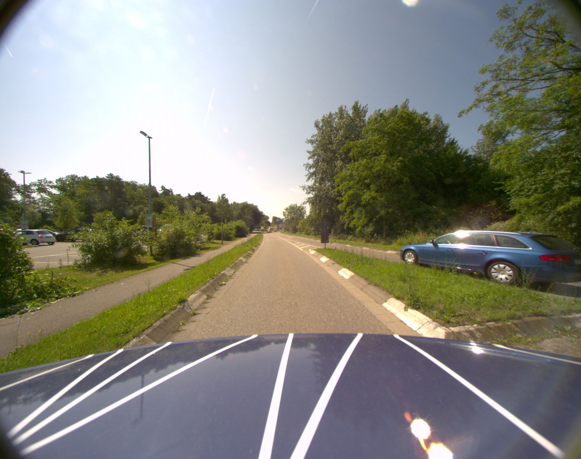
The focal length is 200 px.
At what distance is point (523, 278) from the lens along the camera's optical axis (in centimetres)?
397

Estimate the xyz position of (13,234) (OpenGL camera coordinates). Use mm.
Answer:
(-7285, -64, -5335)

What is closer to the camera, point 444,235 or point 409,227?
point 444,235

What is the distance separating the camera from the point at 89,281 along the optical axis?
26.3 ft

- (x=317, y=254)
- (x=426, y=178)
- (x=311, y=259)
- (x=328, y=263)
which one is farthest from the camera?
(x=426, y=178)

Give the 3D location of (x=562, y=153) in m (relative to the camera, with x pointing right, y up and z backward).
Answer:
(10.06, 2.92, -7.58)

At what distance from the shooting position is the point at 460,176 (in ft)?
71.5

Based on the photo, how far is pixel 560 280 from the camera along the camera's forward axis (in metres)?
4.29

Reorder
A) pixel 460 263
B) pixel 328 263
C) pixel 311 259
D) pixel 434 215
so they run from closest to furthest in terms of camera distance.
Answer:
pixel 460 263 < pixel 328 263 < pixel 311 259 < pixel 434 215

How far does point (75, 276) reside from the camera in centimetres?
838

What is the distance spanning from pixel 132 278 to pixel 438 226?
2082cm

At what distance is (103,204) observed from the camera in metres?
64.9

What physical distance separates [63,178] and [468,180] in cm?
11457

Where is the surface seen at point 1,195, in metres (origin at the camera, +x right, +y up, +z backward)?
(-87.93, 10.97, -61.81)

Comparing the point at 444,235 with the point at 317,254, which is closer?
the point at 317,254

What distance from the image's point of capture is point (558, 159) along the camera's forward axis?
7.55 m

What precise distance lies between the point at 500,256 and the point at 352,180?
1812 cm

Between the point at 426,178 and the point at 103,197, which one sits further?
the point at 103,197

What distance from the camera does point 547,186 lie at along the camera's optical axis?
7.16 meters

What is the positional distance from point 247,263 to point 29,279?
6.56 m

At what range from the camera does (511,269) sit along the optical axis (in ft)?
16.5

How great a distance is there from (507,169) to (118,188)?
92146mm

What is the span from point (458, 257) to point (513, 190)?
6.19 meters
